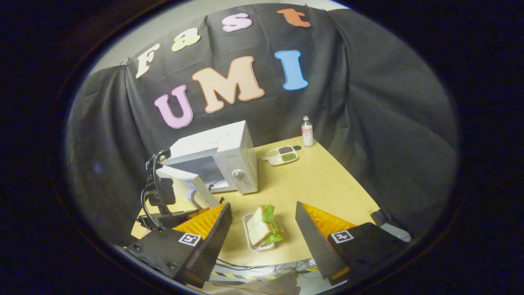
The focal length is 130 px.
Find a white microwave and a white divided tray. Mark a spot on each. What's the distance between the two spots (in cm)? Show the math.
White microwave: at (213, 154), depth ≈ 44.2 cm
White divided tray: at (273, 154), depth ≈ 73.9 cm
Difference in the image plane ≈ 23.7 cm
Depth difference = 73.9 - 44.2 = 29.7 cm
Straight-line distance = √(difference in the image plane² + depth difference²) = √(23.7² + 29.7²) = 38.0 cm
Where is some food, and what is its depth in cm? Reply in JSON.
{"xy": [264, 234], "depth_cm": 26.4}
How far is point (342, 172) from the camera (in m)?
0.49
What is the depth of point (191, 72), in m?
0.56
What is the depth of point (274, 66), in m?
0.59
